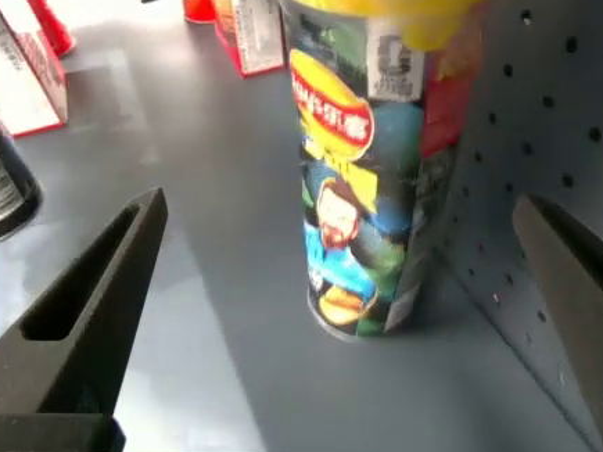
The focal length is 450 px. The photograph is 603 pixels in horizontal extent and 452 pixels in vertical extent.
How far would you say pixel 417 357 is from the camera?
276 mm

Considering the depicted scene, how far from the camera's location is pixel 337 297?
0.252 meters

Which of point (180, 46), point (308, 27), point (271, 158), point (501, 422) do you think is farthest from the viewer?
point (180, 46)

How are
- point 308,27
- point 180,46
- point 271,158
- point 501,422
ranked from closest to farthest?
point 308,27 → point 501,422 → point 271,158 → point 180,46

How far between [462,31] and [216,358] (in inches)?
9.10

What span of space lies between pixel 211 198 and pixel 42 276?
0.132m

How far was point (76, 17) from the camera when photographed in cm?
55.1

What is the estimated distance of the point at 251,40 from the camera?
1.384 ft

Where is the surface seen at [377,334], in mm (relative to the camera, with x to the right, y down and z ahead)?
(46, 66, 275)

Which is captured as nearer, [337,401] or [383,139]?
[383,139]

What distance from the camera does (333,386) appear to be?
0.885 ft

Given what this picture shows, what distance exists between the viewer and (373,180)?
17.2 cm

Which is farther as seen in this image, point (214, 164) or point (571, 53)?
point (214, 164)

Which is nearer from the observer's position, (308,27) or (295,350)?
(308,27)

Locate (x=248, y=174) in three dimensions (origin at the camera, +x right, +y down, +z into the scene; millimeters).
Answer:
(-44, -44, 381)

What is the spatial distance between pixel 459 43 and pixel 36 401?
0.435 ft

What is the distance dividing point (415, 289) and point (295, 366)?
0.090 meters

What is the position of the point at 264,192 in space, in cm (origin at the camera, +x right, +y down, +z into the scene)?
(-3.0, -2.8, 37.0)

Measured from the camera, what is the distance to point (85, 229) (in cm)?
34.8

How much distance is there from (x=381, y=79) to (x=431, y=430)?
200mm

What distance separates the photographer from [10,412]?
65mm

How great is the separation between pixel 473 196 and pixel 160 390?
0.217m

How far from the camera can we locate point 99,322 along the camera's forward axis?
0.084 m
